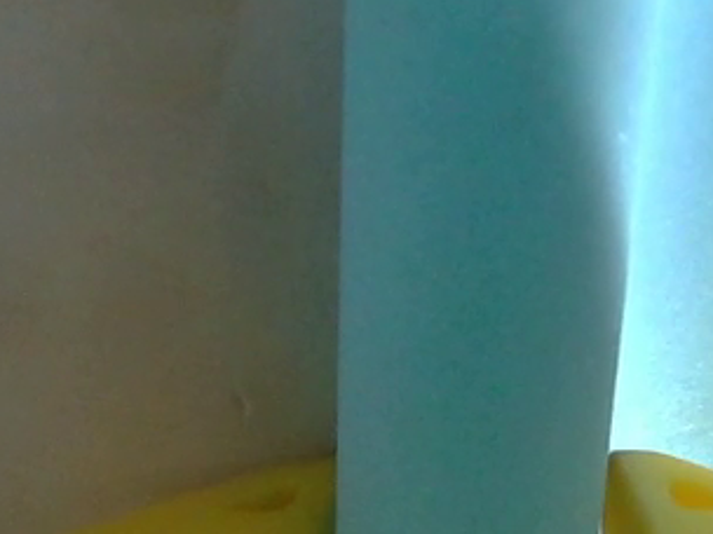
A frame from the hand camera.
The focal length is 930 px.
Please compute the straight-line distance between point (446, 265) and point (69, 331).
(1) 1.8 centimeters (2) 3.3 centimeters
2
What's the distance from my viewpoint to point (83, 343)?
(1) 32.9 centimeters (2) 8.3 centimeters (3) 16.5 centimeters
2
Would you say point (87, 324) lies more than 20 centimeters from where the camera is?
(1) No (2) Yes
1
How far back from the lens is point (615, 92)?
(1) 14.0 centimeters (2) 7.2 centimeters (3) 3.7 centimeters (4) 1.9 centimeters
2
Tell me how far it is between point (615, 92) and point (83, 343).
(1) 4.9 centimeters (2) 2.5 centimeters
1
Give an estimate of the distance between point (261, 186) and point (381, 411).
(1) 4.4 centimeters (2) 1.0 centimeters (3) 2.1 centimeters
3
